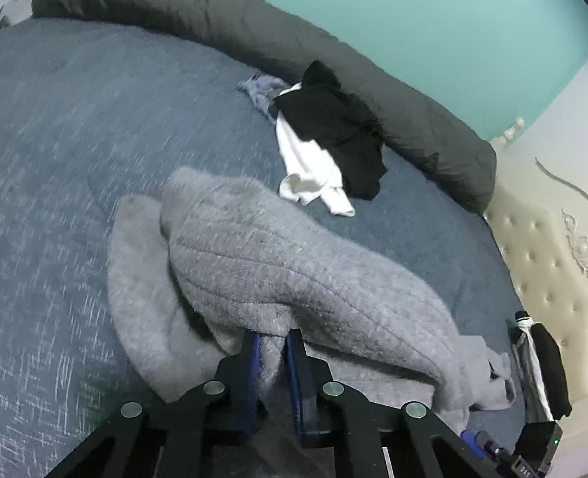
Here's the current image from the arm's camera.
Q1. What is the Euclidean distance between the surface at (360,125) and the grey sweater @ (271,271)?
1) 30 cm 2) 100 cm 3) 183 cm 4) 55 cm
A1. 4)

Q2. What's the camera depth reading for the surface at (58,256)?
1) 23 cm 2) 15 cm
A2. 2)

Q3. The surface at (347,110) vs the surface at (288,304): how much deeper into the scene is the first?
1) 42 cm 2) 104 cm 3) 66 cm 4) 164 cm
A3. 1)

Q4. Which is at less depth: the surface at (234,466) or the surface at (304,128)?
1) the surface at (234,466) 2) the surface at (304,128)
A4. 1)

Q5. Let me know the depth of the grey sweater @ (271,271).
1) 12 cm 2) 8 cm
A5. 1)

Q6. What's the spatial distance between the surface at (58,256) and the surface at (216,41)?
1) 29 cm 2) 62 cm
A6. 2)

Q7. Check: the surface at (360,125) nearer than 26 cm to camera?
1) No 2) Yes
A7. 1)

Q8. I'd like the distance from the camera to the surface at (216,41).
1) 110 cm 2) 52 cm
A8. 2)

